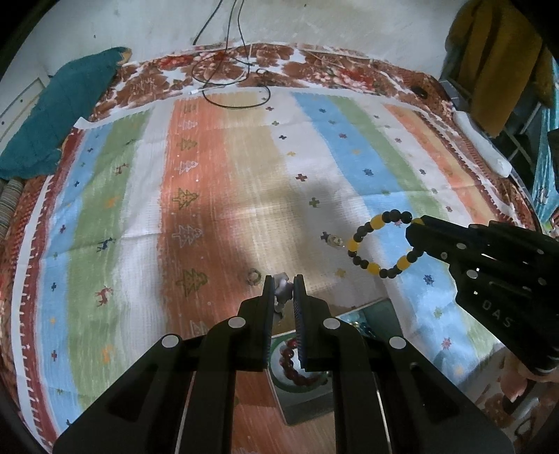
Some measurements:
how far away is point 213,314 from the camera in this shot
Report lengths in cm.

It's about 22 centimeters away.

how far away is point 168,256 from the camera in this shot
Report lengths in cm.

It's about 25 centimeters away.

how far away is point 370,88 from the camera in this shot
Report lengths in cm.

It's about 65 centimeters away.

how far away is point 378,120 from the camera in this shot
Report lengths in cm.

It's about 52 centimeters away.

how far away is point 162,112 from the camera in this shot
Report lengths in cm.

It's about 41 centimeters away.

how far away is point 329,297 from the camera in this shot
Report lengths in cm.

It's about 26 centimeters away.

